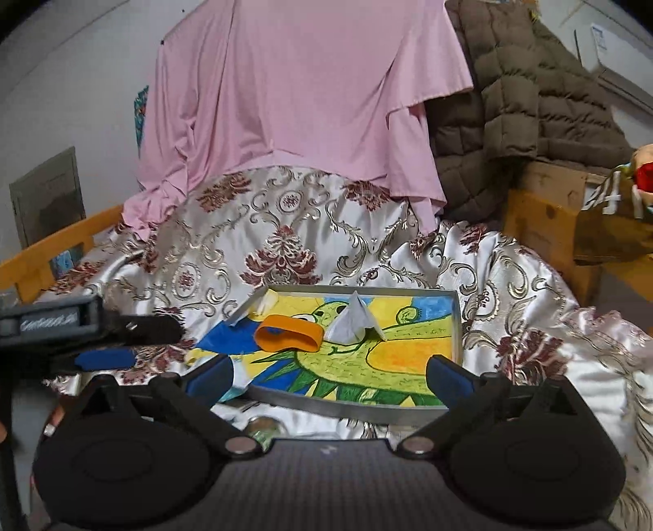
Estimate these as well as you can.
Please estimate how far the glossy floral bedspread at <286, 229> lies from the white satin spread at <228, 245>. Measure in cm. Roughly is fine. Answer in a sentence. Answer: Measured in 3D, the distance from the glossy floral bedspread at <286, 229> to the white satin spread at <228, 245> is 13 centimeters.
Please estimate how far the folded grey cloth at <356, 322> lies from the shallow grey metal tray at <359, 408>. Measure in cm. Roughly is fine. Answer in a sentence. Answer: Measured in 3D, the distance from the folded grey cloth at <356, 322> to the shallow grey metal tray at <359, 408> is 15 centimeters.
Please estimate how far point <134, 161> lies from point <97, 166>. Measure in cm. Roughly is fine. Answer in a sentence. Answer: Measured in 3D, the distance from point <134, 161> to point <97, 166> is 28 centimeters.
